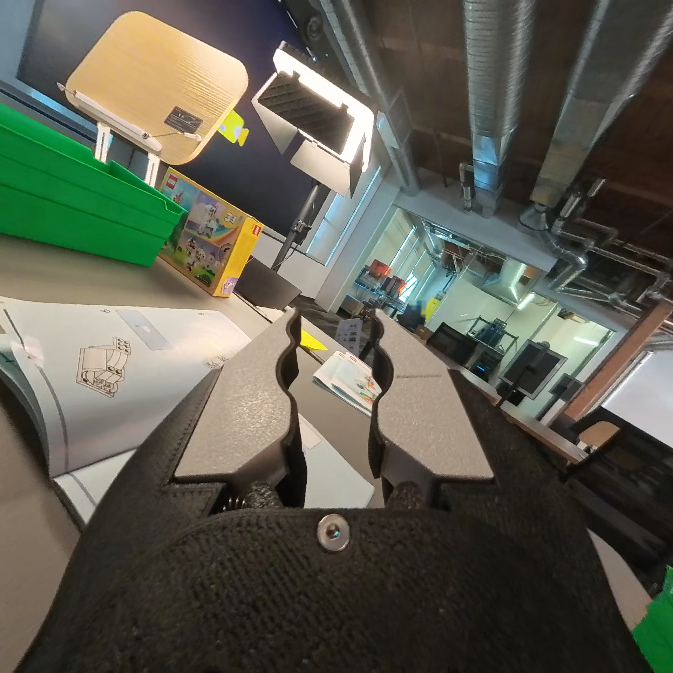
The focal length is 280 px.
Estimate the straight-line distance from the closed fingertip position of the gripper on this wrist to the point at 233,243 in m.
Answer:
0.36

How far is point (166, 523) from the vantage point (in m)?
0.06

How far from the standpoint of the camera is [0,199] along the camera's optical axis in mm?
275

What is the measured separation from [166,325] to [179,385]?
71 millimetres

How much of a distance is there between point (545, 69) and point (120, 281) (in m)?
3.72

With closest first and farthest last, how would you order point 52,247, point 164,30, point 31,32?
point 52,247
point 164,30
point 31,32

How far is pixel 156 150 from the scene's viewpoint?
0.52 meters

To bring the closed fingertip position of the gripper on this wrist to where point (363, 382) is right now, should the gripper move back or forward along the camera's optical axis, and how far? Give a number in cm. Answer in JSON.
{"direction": "forward", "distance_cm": 31.4}

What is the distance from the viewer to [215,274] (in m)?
0.46

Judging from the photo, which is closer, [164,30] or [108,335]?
[108,335]

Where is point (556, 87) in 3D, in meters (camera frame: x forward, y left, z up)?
(2.532, -1.976, 2.237)

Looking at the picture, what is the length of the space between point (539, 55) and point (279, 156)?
243.1 cm

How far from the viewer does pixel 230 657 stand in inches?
1.49

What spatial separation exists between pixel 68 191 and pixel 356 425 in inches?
16.07

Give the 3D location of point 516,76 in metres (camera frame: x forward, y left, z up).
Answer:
(2.164, -1.382, 1.992)

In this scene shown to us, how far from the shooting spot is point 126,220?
35.6cm

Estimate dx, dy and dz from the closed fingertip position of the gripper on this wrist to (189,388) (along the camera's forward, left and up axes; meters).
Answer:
(0.048, 0.104, -0.050)

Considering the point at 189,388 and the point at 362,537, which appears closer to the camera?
the point at 362,537

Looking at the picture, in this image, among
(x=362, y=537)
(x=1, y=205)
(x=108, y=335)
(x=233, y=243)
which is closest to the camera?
(x=362, y=537)

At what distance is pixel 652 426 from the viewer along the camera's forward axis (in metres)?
4.88

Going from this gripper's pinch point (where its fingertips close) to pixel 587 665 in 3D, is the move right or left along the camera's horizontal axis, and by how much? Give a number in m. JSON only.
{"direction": "right", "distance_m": 0.033}

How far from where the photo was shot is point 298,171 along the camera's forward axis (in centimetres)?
208.4

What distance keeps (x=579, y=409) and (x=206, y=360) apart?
16.815 feet

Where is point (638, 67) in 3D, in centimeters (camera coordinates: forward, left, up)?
(172.9, -184.7, 164.6)

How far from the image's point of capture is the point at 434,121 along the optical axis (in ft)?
11.95

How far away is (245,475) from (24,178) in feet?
1.31

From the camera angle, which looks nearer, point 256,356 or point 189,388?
point 256,356
